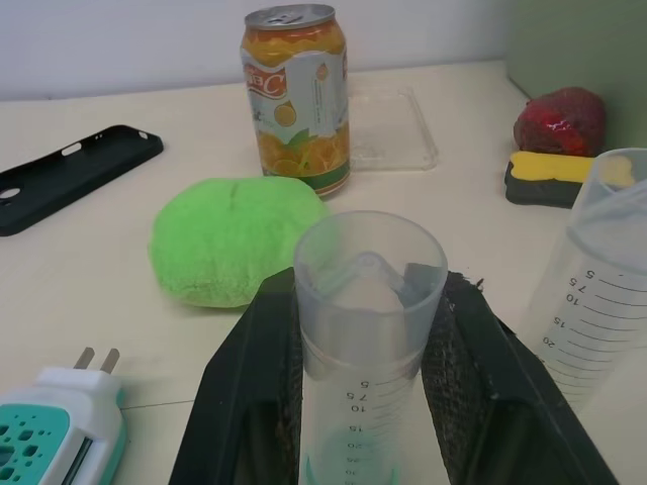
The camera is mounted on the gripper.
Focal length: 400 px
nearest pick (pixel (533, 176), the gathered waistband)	Can't see any gathered waistband.
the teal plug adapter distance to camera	5.5 inches.
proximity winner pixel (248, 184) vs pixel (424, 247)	Pixel (424, 247).
